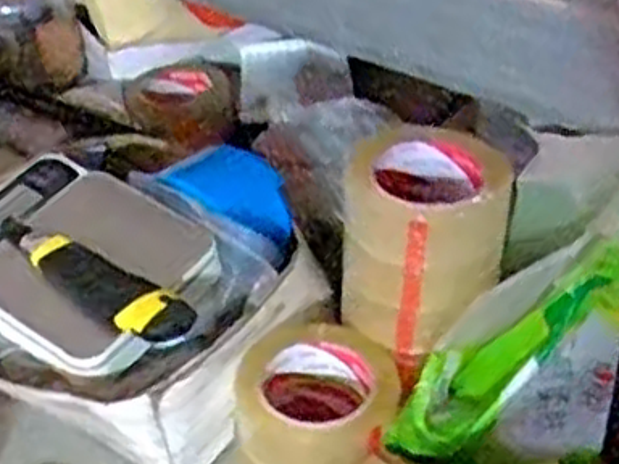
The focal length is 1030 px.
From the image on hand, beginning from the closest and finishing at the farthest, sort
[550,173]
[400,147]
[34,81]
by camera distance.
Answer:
[550,173], [400,147], [34,81]

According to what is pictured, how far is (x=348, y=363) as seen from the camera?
0.746 m

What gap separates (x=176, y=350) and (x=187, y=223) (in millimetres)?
103

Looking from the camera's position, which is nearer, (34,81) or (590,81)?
(590,81)

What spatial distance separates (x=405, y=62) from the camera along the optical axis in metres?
0.731

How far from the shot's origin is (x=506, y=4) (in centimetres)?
63.9

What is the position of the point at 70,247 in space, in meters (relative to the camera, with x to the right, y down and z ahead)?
(-0.180, 0.011, 0.776)

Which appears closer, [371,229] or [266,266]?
[371,229]

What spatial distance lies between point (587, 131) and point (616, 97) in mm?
32

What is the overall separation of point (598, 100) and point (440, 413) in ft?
0.755

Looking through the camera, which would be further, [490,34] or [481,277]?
[481,277]

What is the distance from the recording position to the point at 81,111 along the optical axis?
3.754 ft

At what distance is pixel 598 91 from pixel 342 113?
385 millimetres

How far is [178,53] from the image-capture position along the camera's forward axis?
4.027 ft

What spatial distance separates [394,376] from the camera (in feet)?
2.463

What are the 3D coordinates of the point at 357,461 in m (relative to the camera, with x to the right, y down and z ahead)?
(0.032, 0.153, 0.689)

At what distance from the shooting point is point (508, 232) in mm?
735

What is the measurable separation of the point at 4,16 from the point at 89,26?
10.5cm

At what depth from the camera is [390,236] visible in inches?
27.36

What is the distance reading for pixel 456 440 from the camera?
0.691 m

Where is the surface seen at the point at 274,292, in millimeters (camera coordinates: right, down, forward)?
(-25, 43, 735)

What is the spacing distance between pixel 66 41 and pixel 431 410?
72.9cm

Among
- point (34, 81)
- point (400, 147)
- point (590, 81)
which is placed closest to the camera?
point (590, 81)
